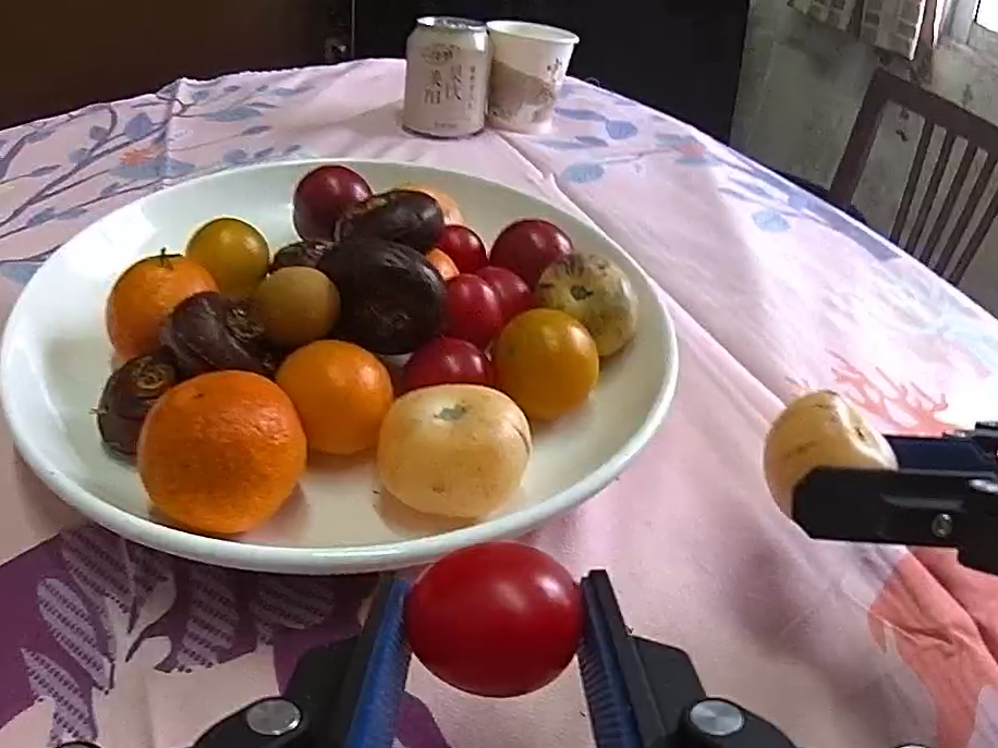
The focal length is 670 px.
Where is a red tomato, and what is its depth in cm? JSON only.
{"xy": [494, 617], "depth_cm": 10.6}
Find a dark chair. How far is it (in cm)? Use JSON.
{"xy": [954, 218], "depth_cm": 75.2}
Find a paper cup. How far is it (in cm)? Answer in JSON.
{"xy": [530, 76], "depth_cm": 47.1}
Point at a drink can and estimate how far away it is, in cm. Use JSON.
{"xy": [448, 76], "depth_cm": 44.9}
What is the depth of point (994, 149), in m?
0.66
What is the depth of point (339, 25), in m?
1.06
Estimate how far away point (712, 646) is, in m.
0.18
